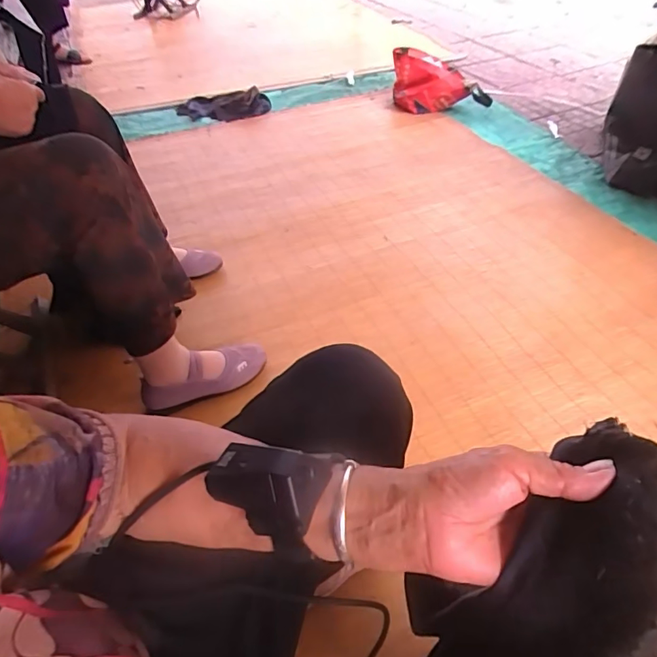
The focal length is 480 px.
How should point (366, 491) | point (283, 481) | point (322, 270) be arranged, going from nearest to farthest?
point (283, 481)
point (366, 491)
point (322, 270)

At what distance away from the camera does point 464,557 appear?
248mm

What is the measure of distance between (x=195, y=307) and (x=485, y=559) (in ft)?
2.97

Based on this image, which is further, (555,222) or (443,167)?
(443,167)

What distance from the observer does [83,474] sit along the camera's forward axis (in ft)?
0.95

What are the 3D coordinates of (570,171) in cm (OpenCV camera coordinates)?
(73.2, -47.5, 143.6)

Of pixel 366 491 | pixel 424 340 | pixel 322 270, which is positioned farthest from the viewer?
pixel 322 270

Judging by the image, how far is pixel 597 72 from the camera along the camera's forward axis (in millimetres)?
1932

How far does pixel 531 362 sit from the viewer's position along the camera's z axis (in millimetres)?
928

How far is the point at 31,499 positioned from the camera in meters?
0.26

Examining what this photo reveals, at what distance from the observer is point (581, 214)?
4.146ft

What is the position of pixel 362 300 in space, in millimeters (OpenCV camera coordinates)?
(74, -61, 1038)

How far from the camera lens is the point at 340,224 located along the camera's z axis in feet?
4.16

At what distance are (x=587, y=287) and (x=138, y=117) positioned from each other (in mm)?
1624

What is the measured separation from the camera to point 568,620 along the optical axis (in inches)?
9.51

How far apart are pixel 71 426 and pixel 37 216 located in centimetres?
46.9

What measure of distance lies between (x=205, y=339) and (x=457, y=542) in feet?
2.71

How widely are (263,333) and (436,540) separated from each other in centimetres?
77.5

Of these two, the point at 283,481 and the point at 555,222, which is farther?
the point at 555,222

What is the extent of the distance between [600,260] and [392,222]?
0.51 metres

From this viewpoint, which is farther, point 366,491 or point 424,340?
point 424,340

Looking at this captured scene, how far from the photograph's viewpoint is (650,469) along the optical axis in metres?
0.23

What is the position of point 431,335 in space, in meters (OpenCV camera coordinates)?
(0.212, 0.014, 0.979)
